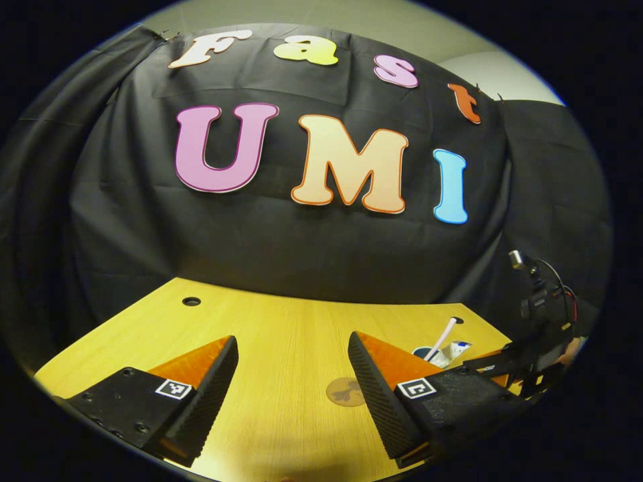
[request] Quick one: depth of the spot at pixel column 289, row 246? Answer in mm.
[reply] 611 mm or so.
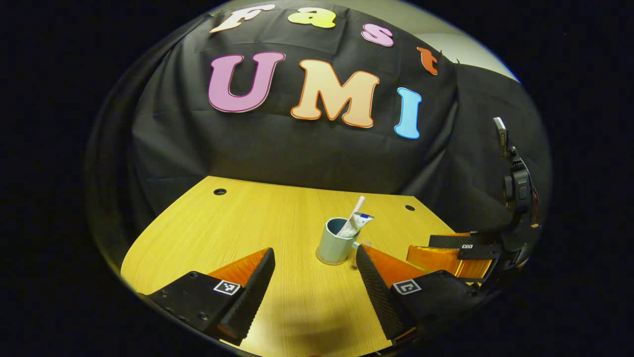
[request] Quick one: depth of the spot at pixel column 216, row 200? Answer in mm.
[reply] 490 mm or so.
